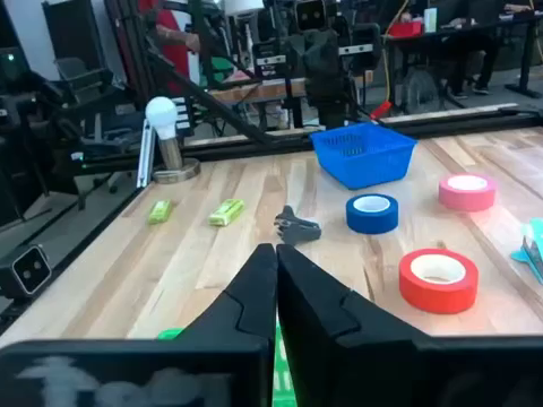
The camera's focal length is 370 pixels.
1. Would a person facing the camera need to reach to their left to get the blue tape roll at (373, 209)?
yes
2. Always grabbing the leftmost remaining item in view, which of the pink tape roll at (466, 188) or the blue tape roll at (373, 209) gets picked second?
the pink tape roll
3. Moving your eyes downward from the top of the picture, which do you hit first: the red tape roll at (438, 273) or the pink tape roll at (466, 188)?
the pink tape roll
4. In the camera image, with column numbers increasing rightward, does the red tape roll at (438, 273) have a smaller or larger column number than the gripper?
larger
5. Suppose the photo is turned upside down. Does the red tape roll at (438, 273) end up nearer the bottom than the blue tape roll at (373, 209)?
no
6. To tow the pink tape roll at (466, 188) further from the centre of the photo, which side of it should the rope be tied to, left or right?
right
